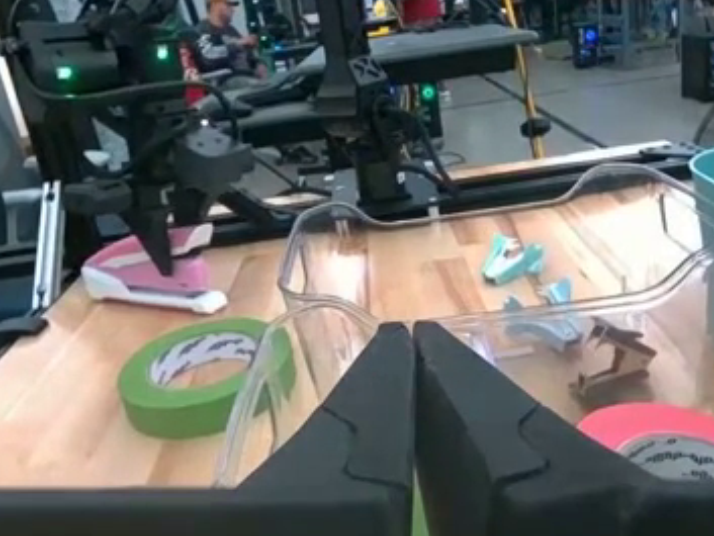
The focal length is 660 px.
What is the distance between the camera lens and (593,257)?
59.2cm

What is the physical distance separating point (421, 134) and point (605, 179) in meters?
0.22

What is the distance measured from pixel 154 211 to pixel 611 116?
3808 mm

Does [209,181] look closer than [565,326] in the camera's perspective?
No

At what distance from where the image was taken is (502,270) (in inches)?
22.40

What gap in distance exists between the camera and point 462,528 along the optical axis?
3.00 inches

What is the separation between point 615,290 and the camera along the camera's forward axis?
530mm

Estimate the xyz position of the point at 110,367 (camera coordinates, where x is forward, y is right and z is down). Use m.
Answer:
(0.537, -0.201, 0.080)

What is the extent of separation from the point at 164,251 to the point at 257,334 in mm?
143

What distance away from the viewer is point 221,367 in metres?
0.48

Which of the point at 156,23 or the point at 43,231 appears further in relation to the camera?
the point at 43,231

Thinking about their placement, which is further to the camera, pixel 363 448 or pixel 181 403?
pixel 181 403

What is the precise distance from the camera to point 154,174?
0.55 m

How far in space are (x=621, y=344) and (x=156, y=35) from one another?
416 mm

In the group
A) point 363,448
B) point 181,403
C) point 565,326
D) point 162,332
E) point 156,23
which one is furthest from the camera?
point 162,332

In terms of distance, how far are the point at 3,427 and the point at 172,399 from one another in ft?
0.47

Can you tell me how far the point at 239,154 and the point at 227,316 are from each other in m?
0.15

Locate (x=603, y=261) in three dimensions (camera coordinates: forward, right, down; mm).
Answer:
(580, 217, -6)

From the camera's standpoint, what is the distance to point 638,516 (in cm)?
4.0

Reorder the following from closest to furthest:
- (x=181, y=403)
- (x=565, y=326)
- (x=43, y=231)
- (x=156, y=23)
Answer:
(x=565, y=326) < (x=181, y=403) < (x=156, y=23) < (x=43, y=231)

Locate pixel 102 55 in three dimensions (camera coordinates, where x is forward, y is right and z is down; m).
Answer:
(0.499, -0.198, -0.165)

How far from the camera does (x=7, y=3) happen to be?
63.6 cm

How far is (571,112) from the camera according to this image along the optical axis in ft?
13.57
